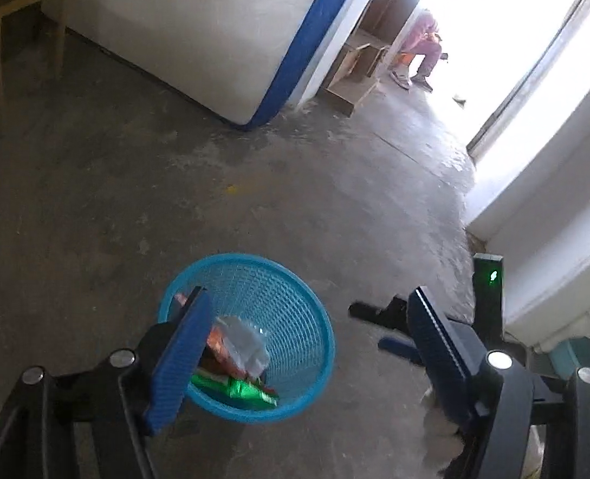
So how far away from us is the point at (318, 276) in this picture? Reply in plain English.
Relative to the camera, the point at (318, 276) sits at a depth of 0.828 m.
What depth would a depth sensor at the camera report for the point at (193, 27)? Reply in plain English.
The point at (193, 27) appears at a camera distance of 0.871 m.
What distance is the point at (503, 39) from the camera at? Reply in plain English.
Along the camera's viewing axis, the point at (503, 39) is 1.653 m out.
Measure how far the point at (503, 39) and the point at (220, 67) are from each other. Reply in plain English.
The real-world distance between the point at (503, 39) and the point at (220, 67) is approximately 1.996 m.
what depth is the point at (220, 67) at
Reply in plain English.
Looking through the camera, the point at (220, 67) is about 0.936 m away.
Any idea how far the point at (57, 303) is from the point at (204, 38)? Reply in plain English.
The real-world distance between the point at (57, 303) and the point at (204, 38) is approximately 0.860 m.
Tell me the distance between the point at (193, 27) and the point at (151, 189). Reply in plain English.
As the crow flies, the point at (193, 27) to the point at (151, 189) is 0.558 m.
